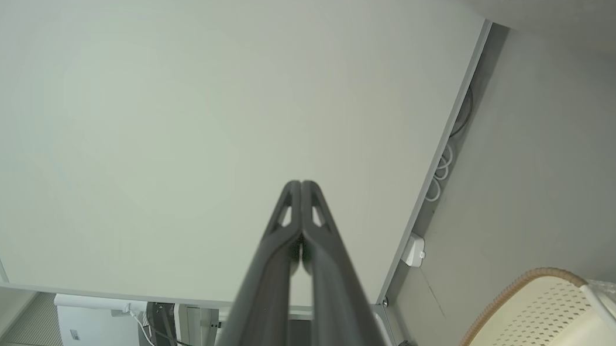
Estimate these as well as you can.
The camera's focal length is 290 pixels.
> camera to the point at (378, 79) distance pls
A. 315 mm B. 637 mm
B.
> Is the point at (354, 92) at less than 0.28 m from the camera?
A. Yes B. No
B.
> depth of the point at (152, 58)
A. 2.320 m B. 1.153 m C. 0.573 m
C.
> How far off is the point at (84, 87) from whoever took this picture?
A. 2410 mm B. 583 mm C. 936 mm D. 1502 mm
B.
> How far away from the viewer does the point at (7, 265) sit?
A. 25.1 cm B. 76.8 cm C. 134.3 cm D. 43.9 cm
B.
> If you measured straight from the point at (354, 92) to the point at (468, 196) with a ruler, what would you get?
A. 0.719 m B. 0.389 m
B.
